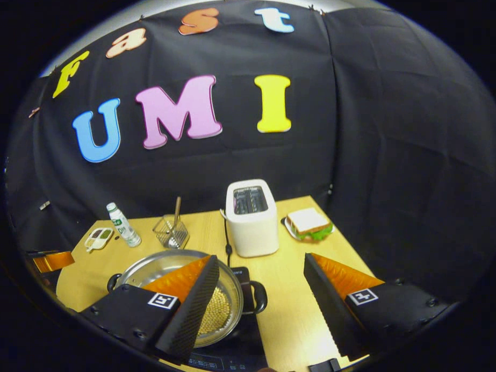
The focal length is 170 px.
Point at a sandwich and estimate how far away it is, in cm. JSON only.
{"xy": [309, 224], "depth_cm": 48.9}
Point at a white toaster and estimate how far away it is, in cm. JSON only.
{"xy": [249, 204], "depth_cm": 45.6}
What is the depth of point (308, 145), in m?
0.866
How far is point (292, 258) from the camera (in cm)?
43.4
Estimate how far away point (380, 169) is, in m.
0.673
